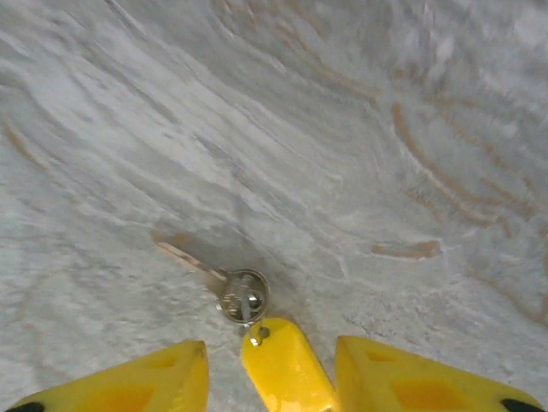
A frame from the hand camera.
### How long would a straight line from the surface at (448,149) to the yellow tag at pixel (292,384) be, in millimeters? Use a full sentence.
In the real scene, the surface at (448,149) and the yellow tag at pixel (292,384) are separated by 95 mm, point to point.

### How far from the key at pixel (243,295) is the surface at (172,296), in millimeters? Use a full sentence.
The key at pixel (243,295) lies at a distance from the surface at (172,296) of about 24 mm.

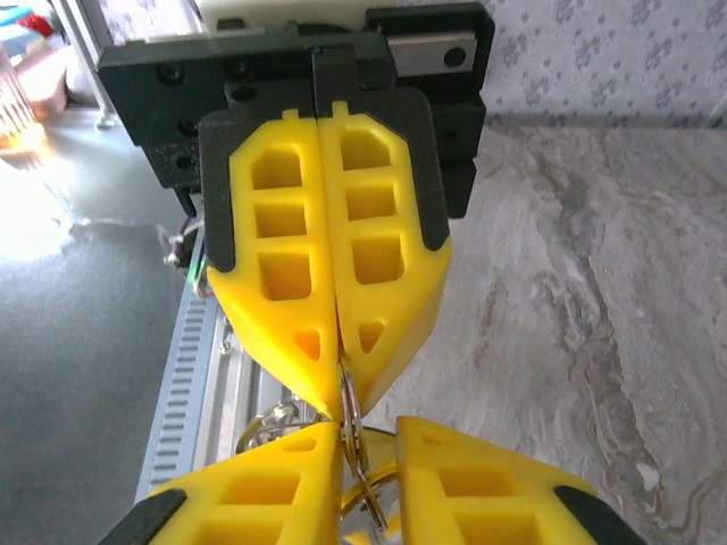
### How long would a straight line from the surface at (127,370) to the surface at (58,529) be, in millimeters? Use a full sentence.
In the real scene, the surface at (127,370) and the surface at (58,529) are separated by 130 mm, point to point.

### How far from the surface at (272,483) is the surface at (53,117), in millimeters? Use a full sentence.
The surface at (272,483) lies at a distance from the surface at (53,117) of about 778 mm.

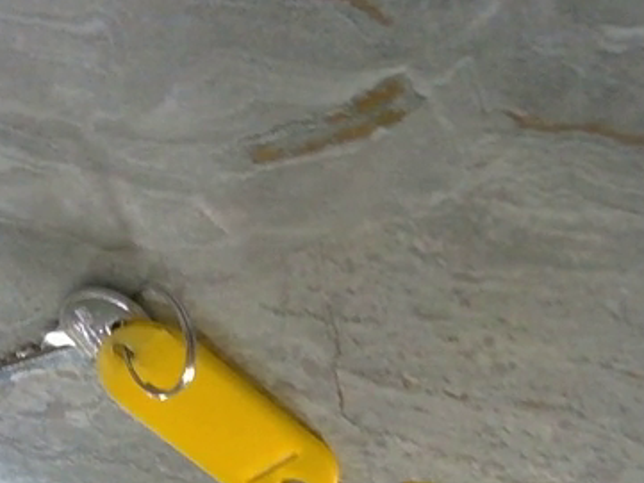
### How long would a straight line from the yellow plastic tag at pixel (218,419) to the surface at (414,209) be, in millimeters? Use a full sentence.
In the real scene, the yellow plastic tag at pixel (218,419) and the surface at (414,209) are separated by 51 mm, point to point.

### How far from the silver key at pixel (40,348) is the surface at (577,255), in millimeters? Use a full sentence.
The silver key at pixel (40,348) lies at a distance from the surface at (577,255) of about 91 mm.

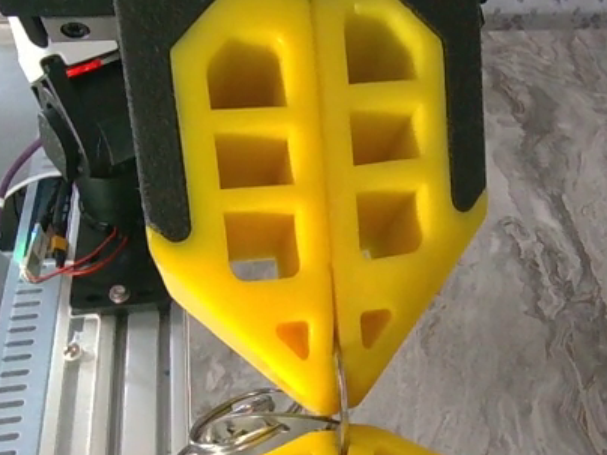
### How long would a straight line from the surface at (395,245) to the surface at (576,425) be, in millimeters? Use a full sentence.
In the real scene, the surface at (395,245) and the surface at (576,425) are separated by 354 mm, point to point.

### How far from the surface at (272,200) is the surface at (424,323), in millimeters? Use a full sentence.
The surface at (272,200) lies at a distance from the surface at (424,323) of about 365 mm.

